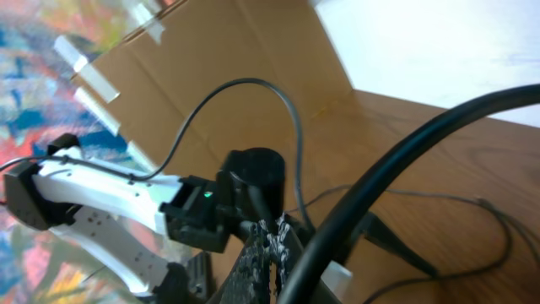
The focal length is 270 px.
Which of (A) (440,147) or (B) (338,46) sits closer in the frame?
(A) (440,147)

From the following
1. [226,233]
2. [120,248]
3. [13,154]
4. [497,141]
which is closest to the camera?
[226,233]

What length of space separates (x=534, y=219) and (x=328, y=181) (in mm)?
404

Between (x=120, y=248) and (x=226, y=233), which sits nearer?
(x=226, y=233)

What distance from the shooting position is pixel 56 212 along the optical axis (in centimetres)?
37.3

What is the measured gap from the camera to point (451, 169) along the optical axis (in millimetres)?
542

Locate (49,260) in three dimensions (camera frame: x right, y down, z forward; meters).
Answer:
(-0.835, 0.421, 1.037)

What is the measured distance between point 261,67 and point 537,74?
0.73 metres

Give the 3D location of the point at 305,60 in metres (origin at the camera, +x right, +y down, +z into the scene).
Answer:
(0.143, -0.336, 1.019)

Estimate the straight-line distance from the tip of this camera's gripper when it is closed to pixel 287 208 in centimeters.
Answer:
65.2

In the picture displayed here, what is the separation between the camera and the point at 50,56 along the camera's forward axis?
0.84 m

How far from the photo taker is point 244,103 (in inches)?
40.07

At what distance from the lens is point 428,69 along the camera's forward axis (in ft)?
2.20

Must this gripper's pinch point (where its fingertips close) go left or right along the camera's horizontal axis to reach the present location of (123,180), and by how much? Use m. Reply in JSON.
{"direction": "left", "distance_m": 0.182}

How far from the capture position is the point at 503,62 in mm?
493

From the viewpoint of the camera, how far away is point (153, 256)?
499mm

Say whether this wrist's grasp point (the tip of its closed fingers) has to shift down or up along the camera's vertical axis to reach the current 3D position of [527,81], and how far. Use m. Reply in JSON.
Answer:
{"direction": "up", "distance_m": 0.156}

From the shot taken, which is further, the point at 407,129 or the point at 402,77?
the point at 402,77

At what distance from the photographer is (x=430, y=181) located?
0.55m

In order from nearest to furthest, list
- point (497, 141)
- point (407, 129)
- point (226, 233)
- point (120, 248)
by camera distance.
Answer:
1. point (226, 233)
2. point (120, 248)
3. point (497, 141)
4. point (407, 129)

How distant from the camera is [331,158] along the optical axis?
809 mm

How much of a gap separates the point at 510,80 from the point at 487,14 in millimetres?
131

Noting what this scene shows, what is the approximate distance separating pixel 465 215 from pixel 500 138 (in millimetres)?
203

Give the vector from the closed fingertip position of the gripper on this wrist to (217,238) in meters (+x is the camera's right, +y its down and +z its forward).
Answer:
(-0.057, 0.065, 0.217)

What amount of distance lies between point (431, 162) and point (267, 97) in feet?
2.00

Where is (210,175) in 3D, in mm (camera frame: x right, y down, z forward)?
(-224, 97, 1079)

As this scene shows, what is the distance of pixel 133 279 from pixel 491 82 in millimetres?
764
